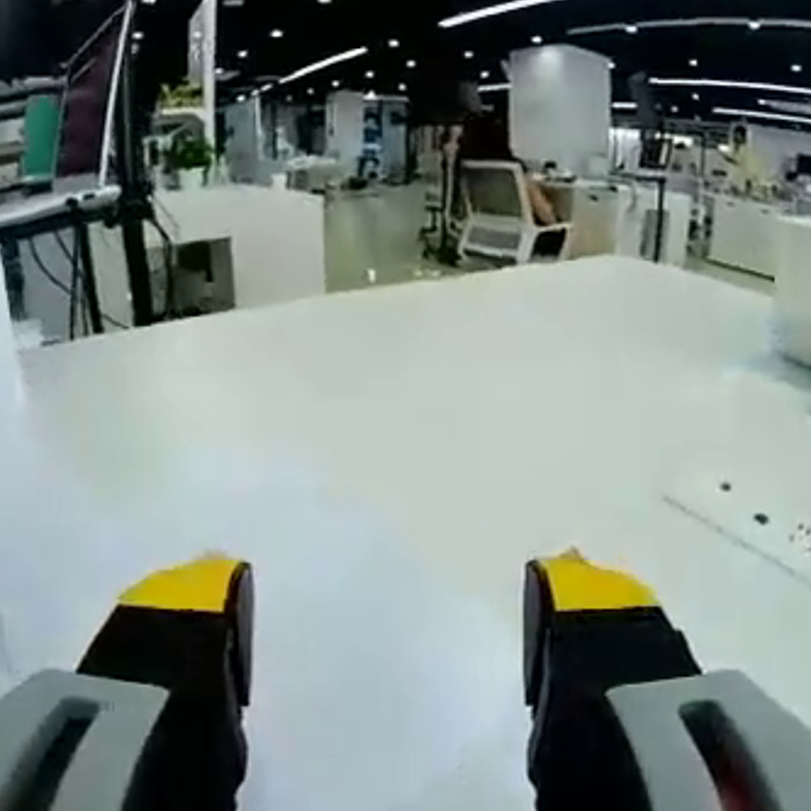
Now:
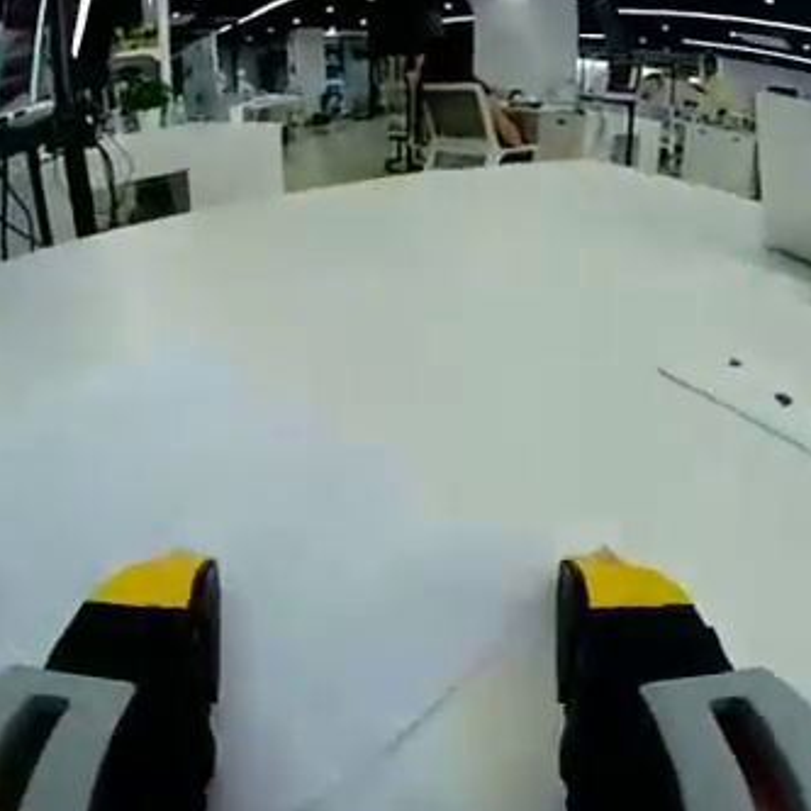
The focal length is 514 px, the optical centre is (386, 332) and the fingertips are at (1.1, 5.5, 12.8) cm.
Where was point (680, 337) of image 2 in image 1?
[679, 455]
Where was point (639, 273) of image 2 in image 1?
[653, 394]
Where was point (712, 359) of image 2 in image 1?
[705, 482]
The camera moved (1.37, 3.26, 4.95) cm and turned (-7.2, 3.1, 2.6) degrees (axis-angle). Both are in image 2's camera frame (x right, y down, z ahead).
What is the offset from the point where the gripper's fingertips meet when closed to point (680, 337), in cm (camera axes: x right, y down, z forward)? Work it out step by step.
In image 1: (679, 455)
Lens distortion: too large to triangulate
Depth ≈ 23.8 cm
Right of the camera ≈ 15.5 cm
Down from the camera ≈ 0.2 cm
From the fingertips = (right, down, depth) - fingertips = (15.5, 0.2, 23.8) - (1.1, 5.5, 12.8) = (14.4, -5.3, 11.0) cm
If I closed now, would that point be between the fingertips? no
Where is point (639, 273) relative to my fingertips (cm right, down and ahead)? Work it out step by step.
In image 1: (653, 394)
Lens distortion: too large to triangulate
Depth ≈ 32.1 cm
Right of the camera ≈ 17.4 cm
Down from the camera ≈ -4.1 cm
From the fingertips = (right, down, depth) - fingertips = (17.4, -4.1, 32.1) - (1.1, 5.5, 12.8) = (16.3, -9.6, 19.3) cm
If I closed now, would that point be between the fingertips? no
